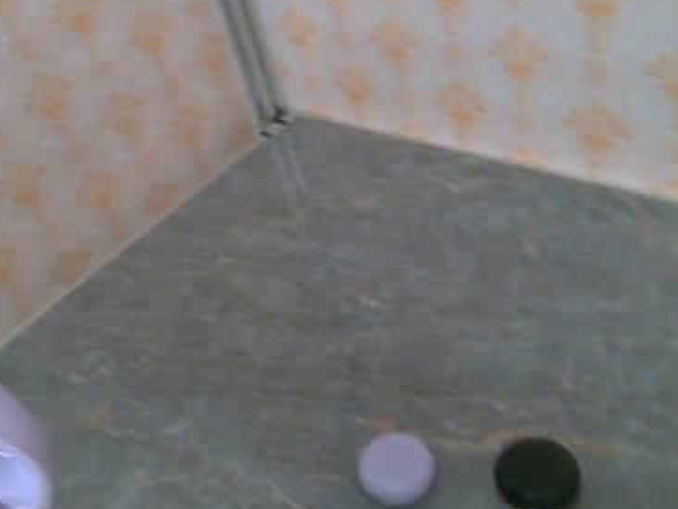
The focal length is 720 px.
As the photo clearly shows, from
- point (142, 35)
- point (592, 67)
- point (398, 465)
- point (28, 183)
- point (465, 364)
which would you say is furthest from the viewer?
point (142, 35)

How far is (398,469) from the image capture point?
1.524 ft

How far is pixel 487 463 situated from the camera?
1.561ft

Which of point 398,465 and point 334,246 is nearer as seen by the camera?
point 398,465

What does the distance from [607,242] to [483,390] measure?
17.8 centimetres

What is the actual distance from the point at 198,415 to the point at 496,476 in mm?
235

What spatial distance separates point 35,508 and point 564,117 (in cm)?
63.1

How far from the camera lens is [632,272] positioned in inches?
22.73

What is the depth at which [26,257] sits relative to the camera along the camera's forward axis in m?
0.769

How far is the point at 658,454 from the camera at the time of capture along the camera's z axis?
0.458 meters

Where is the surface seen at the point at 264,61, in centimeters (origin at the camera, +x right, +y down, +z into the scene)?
(-9.6, -24.3, 91.2)

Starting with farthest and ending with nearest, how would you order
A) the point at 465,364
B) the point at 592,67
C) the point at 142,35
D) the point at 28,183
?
the point at 142,35
the point at 28,183
the point at 592,67
the point at 465,364

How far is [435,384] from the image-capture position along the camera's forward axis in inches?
21.04

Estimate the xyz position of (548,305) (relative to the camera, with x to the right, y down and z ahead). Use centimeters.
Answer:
(15.8, 3.9, 57.0)

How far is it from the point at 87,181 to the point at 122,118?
83mm

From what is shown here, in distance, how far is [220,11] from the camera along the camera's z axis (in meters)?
0.870

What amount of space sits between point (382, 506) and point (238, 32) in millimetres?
619

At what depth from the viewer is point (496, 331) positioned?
561mm

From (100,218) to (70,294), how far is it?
0.132 m

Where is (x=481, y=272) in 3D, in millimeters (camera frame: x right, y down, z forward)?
(117, 15, 613)

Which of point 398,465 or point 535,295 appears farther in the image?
point 535,295

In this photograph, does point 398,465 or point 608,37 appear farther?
point 608,37

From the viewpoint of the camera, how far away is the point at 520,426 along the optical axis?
19.38 inches
